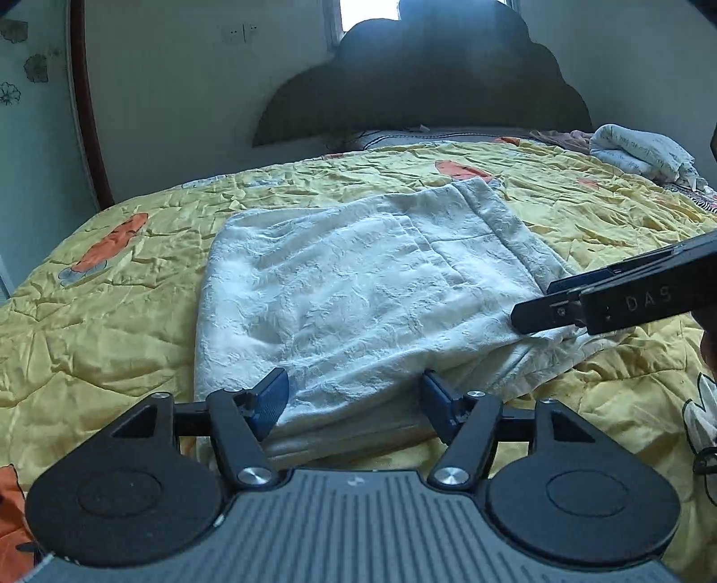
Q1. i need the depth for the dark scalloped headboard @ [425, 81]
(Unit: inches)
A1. around 50.5 in

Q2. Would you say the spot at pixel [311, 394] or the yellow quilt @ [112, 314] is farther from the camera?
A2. the yellow quilt @ [112, 314]

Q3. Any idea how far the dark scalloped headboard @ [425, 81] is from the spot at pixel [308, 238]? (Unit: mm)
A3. around 1454 mm

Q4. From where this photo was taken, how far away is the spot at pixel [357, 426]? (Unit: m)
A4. around 0.135 m

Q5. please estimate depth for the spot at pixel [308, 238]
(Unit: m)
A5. around 0.263 m

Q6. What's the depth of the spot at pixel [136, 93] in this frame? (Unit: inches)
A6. around 39.2 in

